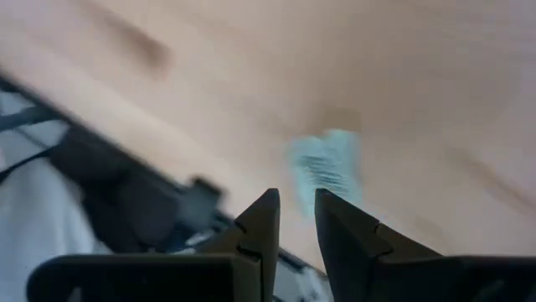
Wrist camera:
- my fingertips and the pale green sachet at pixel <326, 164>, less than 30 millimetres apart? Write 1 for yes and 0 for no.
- 0
